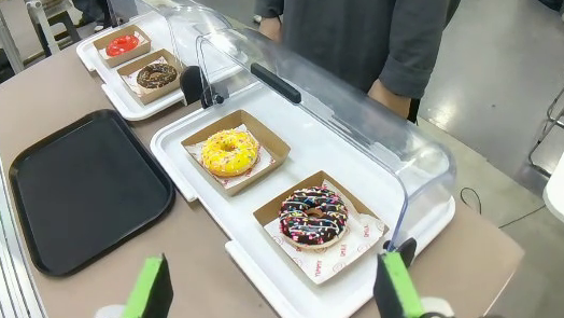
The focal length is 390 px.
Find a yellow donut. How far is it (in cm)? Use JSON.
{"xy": [229, 151], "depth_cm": 62.5}
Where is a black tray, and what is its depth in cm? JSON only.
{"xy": [88, 185], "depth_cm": 64.3}
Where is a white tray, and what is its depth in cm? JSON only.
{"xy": [313, 309], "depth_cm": 44.3}
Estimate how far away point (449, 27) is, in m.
2.562
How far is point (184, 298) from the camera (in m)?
0.481
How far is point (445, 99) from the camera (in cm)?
199.4
